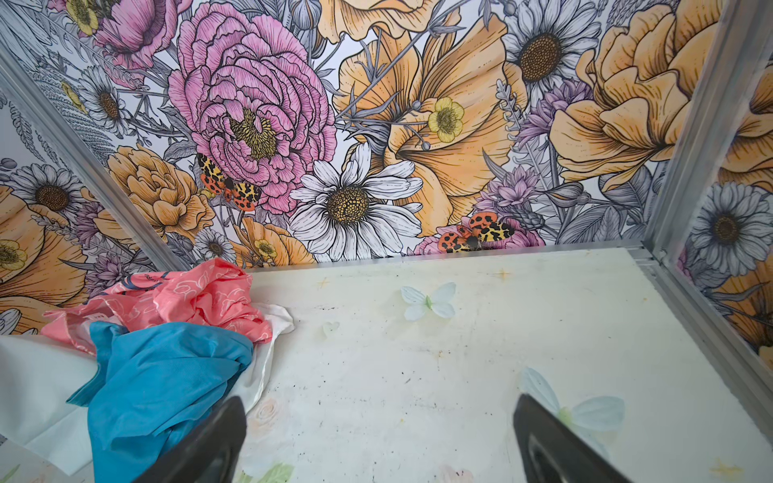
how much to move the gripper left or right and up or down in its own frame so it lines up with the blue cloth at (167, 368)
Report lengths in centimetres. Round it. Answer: Aligning the claw with the blue cloth at (167, 368) in gripper coordinates takes 29 cm to the left and 21 cm down.
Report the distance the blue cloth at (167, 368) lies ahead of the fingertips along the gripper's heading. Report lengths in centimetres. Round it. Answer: The fingertips would draw level with the blue cloth after a forward move of 21 cm.
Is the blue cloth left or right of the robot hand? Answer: Relative to my fingers, the blue cloth is on my left.
